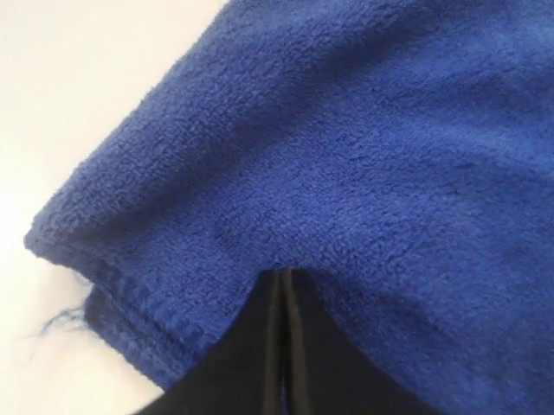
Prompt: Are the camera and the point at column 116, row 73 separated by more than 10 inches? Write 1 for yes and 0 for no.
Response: 0

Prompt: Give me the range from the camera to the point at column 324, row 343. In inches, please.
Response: Roughly 3.1 inches.

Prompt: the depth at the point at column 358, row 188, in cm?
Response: Close to 12.2 centimetres.

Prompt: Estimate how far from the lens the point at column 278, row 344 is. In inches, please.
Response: Maybe 3.3 inches.

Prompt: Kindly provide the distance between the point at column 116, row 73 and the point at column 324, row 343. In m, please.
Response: My estimate is 0.117 metres.

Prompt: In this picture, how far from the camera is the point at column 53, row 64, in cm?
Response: Somewhere near 15.2 centimetres.

